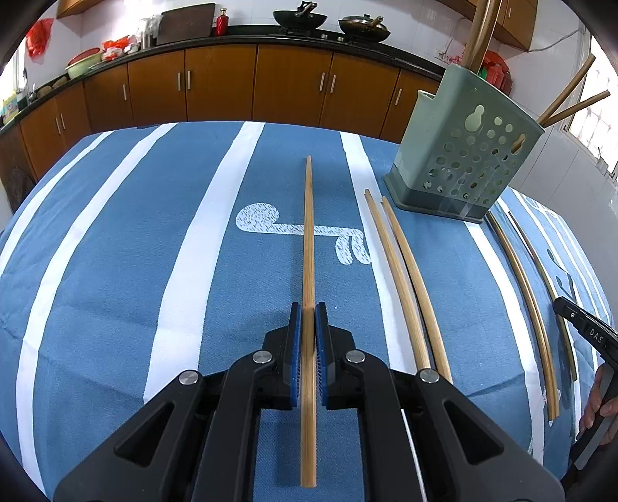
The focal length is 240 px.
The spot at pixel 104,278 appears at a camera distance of 11.9 cm.
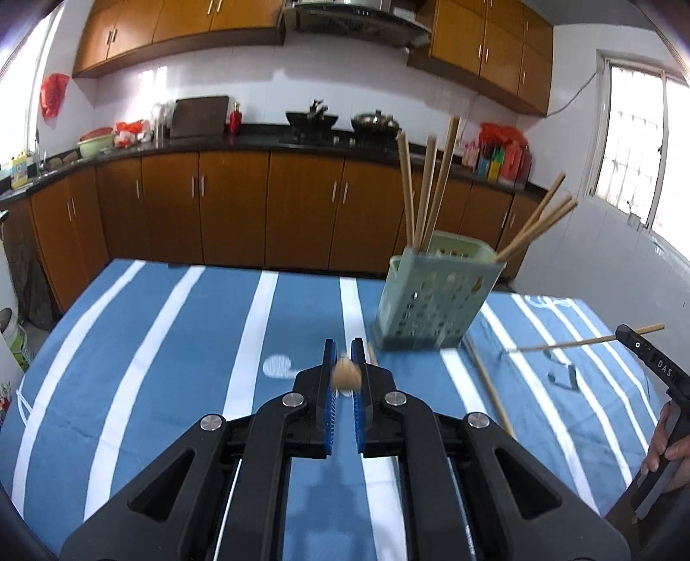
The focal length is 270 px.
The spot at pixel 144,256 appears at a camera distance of 134.2 cm.
